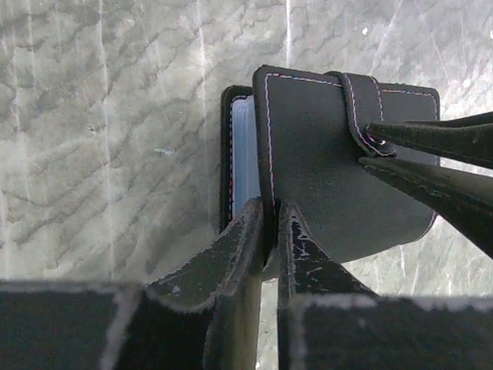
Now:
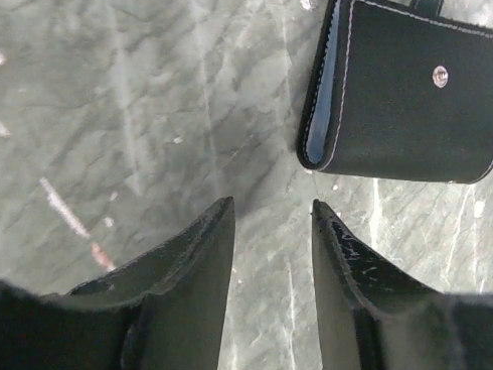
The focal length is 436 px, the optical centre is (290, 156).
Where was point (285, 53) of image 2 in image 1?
[208, 227]
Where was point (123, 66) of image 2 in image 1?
[9, 261]
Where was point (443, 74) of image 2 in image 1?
moved
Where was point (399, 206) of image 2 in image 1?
out of view
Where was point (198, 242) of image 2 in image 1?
on the gripper
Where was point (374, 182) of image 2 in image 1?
hidden
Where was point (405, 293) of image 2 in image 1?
on the gripper
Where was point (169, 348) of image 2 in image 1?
on the gripper
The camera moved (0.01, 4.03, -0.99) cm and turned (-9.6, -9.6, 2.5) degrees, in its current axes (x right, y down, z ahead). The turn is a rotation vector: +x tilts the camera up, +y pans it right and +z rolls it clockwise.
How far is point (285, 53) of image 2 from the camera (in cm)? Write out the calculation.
Match in image 1: (208, 227)
Lens distortion: small
With the camera's turn undone = (208, 227) rotated by (9.6, 9.6, -2.5) degrees = (284, 154)
Parallax in y = 154 - 53 = 101 px
Pixels from centre = 154 - 156 = -2 px
Depth = (focal length * move down - pixels from centre * move ahead) / parallax = (436 * 4.03 - (-2) * (-0.99)) / 101 = (1757.08 - 1.98) / 101 = 1755.1 / 101 = 17.4 cm
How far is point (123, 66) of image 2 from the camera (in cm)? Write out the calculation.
Match in image 1: (9, 261)
Lens distortion: small
With the camera's turn undone = (9, 261) rotated by (9.6, 9.6, -2.5) degrees = (111, 190)
Parallax in y = 190 - 66 = 124 px
Pixels from centre = 190 - 156 = 34 px
Depth = (focal length * move down - pixels from centre * move ahead) / parallax = (436 * 4.03 - 34 * (-0.99)) / 124 = (1757.08 - (-33.66)) / 124 = 1790.74 / 124 = 14.4 cm
